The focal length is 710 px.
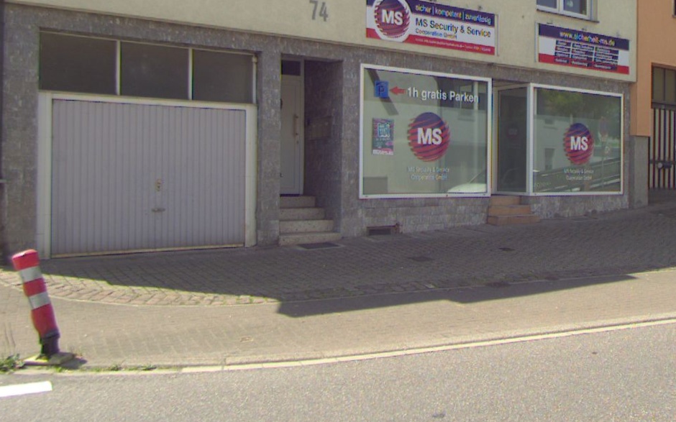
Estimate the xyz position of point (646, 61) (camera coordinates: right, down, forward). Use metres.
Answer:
(7.20, -3.33, 15.69)

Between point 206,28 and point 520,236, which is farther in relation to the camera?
point 520,236

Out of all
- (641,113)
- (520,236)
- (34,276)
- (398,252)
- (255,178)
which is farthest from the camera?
(641,113)

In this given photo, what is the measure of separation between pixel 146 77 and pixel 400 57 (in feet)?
14.2

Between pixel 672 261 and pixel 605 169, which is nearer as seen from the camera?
pixel 672 261

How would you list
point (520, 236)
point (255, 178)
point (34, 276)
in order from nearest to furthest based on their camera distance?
point (34, 276) < point (255, 178) < point (520, 236)

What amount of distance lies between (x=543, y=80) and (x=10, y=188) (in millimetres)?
9844

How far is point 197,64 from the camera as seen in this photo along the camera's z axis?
10.8 meters

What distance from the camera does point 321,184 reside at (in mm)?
12583

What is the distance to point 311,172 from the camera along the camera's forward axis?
1285cm

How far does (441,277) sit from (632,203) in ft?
27.5

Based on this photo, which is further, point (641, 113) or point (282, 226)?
point (641, 113)

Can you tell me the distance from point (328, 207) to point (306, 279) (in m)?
3.61

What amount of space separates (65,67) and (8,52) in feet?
2.63

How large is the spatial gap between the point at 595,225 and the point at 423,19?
4936 millimetres

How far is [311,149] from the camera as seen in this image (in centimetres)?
1289

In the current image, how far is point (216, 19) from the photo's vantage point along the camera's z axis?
1052cm

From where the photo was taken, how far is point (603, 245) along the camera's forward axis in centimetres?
1136

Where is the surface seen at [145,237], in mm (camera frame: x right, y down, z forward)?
(-2706, 350, 10482)

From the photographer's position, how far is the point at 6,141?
9.31 m

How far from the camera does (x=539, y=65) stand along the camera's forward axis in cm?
1396

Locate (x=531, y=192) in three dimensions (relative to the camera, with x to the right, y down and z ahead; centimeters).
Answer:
(393, -36, 1411)

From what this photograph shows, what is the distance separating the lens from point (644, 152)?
53.0 feet
